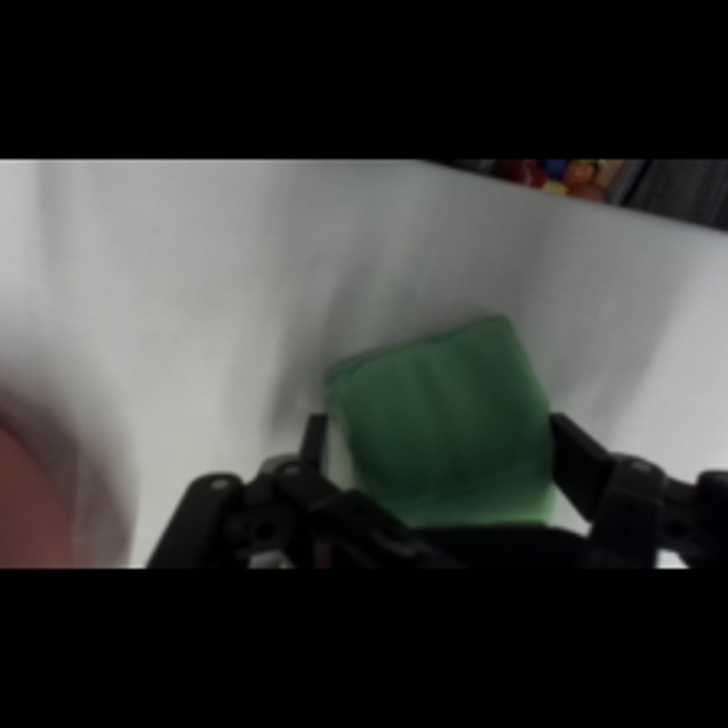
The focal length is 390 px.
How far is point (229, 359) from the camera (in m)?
0.164
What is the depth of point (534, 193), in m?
0.153
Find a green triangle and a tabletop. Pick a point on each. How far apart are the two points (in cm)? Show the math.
Green triangle: at (443, 427), depth ~ 14.1 cm
Tabletop: at (196, 294), depth ~ 15.9 cm
Offset across the image ~ 10.9 cm
Depth offset = 15.9 - 14.1 = 1.8 cm
Straight-line distance = sqrt(offset across the image**2 + depth offset**2) = sqrt(10.9**2 + 1.8**2) = 11.0 cm
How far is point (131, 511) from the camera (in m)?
0.178
